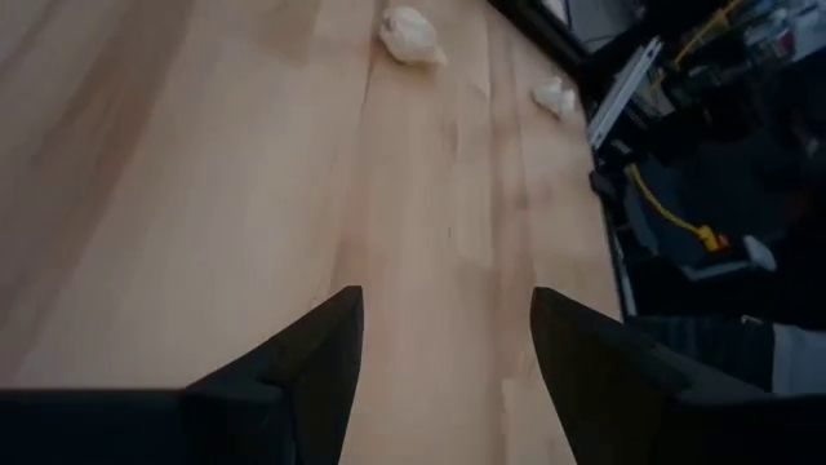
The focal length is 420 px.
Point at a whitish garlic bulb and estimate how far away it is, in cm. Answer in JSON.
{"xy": [408, 34], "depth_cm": 32.1}
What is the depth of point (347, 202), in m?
0.257
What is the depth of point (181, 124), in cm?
20.7
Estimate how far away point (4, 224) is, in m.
0.151
